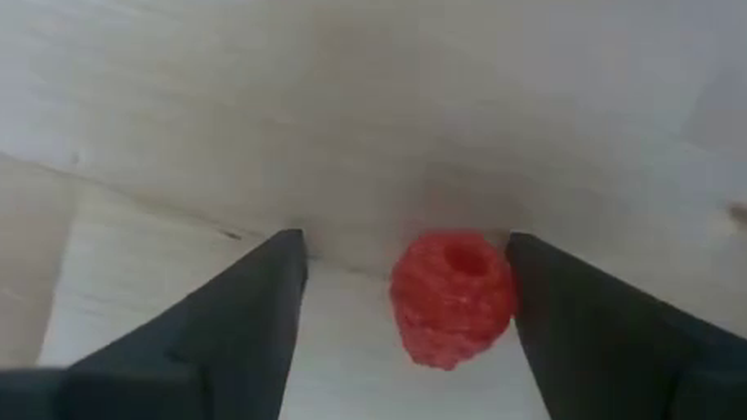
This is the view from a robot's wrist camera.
- Am I, at my fingertips, closer than 1 cm to the red raspberry located at <455, 301>?
- no
